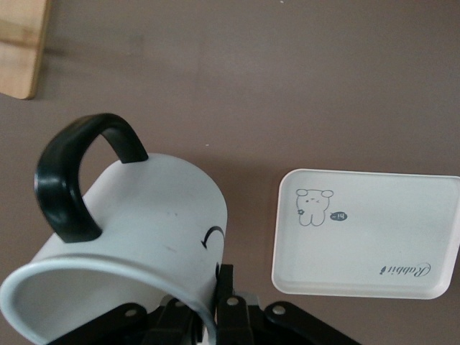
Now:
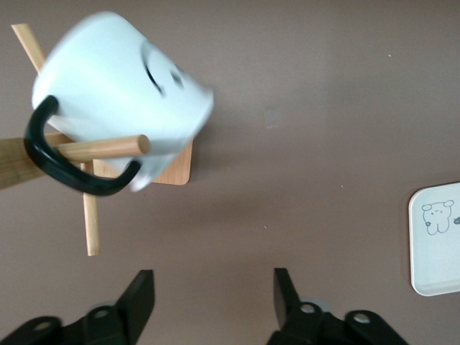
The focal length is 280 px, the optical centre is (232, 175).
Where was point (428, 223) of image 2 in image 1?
[301, 212]
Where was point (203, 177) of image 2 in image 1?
[50, 97]
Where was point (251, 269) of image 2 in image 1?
hidden
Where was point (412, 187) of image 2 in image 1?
[288, 166]
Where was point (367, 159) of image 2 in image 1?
[240, 119]
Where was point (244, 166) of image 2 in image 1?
[96, 95]
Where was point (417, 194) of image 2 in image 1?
[291, 173]
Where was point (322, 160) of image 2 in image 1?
[187, 108]
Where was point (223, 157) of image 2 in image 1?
[74, 79]
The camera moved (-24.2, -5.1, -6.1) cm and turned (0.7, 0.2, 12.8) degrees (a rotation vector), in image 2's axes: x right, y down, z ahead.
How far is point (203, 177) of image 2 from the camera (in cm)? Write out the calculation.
In image 1: (50, 97)
Lens distortion: small
With the camera's turn undone = (50, 97) rotated by (-0.7, -0.2, -12.8) degrees = (37, 143)
Disparity in x = 37 - 203 = -166 px
Pixels from centre = 37 - 232 = -195 px
Depth = (focal length · move right - pixels from centre · move ahead) / disparity = (280 · (-24.2) - (-195) · (-6.1)) / (-166) = (-6776 - 1189.5) / (-166) = -7965.5 / (-166) = 48.0 cm
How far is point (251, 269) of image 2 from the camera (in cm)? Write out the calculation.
In image 1: hidden, so can't triangulate
Depth ≈ 51.0 cm
